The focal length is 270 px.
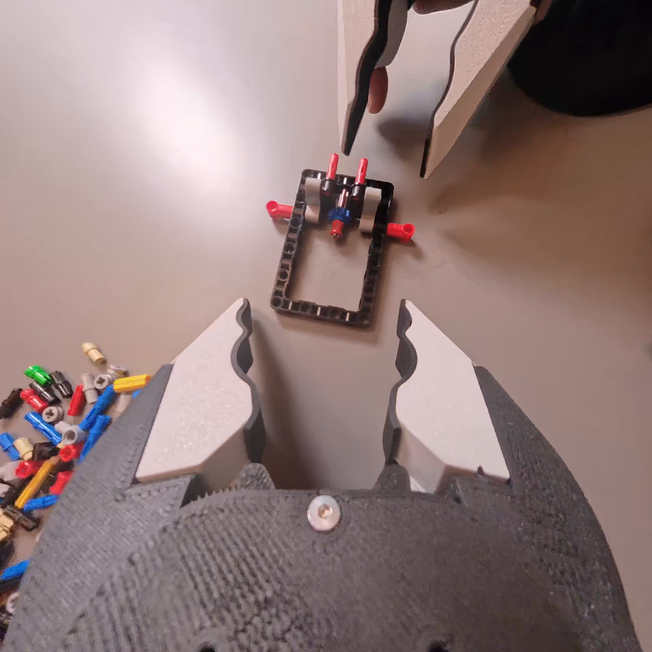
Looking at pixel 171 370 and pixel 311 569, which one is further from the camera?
pixel 171 370

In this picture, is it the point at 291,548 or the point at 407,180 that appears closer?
the point at 291,548

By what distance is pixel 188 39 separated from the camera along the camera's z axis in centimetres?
20.4

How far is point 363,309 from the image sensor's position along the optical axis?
153 millimetres

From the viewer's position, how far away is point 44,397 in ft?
0.466

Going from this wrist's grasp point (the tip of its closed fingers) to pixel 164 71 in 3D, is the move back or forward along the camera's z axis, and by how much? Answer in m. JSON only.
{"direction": "forward", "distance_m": 0.044}

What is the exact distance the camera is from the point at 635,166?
0.176m

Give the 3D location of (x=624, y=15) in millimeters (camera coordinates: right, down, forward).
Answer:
(192, -200, 176)

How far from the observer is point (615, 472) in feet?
0.446

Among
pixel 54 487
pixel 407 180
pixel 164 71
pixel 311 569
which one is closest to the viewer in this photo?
pixel 311 569

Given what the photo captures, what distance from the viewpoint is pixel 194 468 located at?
61mm

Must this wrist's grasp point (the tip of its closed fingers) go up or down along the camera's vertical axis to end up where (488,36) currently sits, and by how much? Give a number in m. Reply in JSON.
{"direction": "up", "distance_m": 0.100}

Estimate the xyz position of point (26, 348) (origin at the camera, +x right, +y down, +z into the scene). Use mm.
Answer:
(-167, 13, 153)

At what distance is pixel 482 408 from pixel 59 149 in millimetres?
282

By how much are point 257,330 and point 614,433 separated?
0.194m

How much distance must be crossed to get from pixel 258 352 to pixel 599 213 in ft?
0.732

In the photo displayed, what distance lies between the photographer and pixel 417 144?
18.1 centimetres

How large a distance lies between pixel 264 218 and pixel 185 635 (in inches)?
6.82

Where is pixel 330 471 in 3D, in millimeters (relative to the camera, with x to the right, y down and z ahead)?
(2, 73, 138)

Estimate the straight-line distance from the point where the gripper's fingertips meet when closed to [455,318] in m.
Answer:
0.074

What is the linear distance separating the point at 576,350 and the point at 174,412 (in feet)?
0.637

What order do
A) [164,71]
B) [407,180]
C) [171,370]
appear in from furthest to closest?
[164,71] → [407,180] → [171,370]

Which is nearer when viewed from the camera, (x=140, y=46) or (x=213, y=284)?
(x=213, y=284)

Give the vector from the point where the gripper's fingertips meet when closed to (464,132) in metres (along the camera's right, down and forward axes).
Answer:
(0.093, -0.115, 0.031)

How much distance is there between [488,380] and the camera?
8.4 cm

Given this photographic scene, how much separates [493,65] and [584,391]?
0.528ft

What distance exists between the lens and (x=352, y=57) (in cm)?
13.1
